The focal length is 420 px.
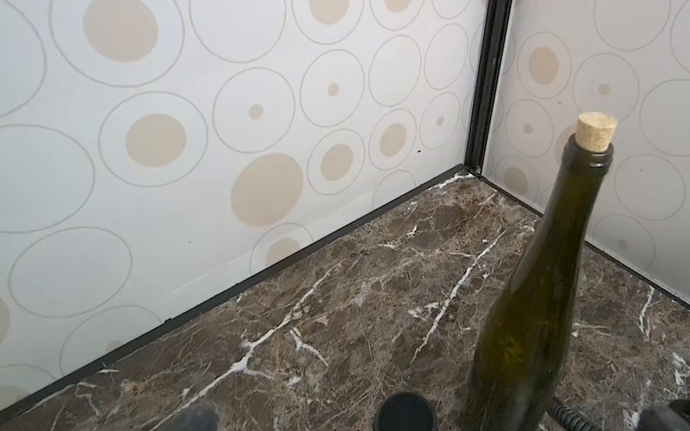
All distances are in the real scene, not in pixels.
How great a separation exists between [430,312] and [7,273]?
44.6cm

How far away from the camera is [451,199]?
0.728 meters

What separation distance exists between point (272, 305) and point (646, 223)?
575 millimetres

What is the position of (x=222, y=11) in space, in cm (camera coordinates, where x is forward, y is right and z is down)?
(46.2, -12.3, -20.0)

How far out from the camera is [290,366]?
520mm

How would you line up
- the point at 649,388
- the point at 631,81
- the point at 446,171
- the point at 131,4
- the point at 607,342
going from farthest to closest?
1. the point at 446,171
2. the point at 631,81
3. the point at 607,342
4. the point at 649,388
5. the point at 131,4

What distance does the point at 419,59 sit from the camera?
65.0cm

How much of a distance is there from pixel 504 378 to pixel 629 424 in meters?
0.214

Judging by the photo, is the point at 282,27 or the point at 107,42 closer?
the point at 107,42

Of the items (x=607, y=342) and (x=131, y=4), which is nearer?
(x=131, y=4)

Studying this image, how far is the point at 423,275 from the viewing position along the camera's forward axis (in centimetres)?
60.7

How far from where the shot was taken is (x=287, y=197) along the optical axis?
2.089ft

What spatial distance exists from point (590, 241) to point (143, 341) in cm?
69.6

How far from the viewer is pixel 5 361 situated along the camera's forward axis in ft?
1.709

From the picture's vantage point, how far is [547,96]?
0.666m

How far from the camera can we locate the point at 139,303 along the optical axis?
1.905 feet

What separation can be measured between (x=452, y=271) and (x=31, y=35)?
1.678 feet

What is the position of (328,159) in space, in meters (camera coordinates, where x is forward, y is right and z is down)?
(0.646, -0.019, -0.080)

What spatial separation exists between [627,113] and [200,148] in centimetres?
59.1

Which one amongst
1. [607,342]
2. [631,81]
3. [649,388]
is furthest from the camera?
[631,81]

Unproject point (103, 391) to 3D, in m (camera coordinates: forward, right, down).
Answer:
(0.520, -0.249, 0.174)

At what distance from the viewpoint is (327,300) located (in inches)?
23.10

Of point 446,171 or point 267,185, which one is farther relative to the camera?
point 446,171
